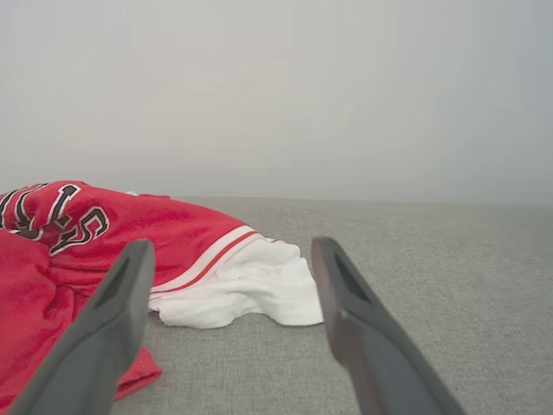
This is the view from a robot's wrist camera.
### Is the camera closer to the spot at pixel <255, 239> than to the spot at pixel <534, 225>?
[A] No [B] Yes
B

### please estimate depth for the spot at pixel <265, 340>
[A] 27.2cm [B] 44.1cm [C] 16.8cm
A

### Out of the spot at pixel <219, 314> and the spot at pixel <475, 292>, which is closer in?
[A] the spot at pixel <475, 292> [B] the spot at pixel <219, 314>
B

### Checking: how far is the spot at pixel <425, 134> from my camera right now?
[A] 108.7cm [B] 59.7cm [C] 197.8cm [D] 32.8cm
B

### How far from the camera would you say the spot at pixel <481, 224> is?
[A] 25.3cm [B] 116.8cm [C] 42.2cm [D] 70.2cm
C

